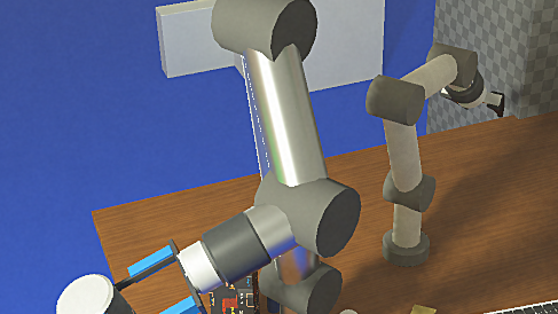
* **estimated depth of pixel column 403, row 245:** 1.72 m
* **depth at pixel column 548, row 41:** 2.09 m
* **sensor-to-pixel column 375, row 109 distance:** 1.49 m
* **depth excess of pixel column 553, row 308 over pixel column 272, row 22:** 0.50 m
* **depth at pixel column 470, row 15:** 2.30 m
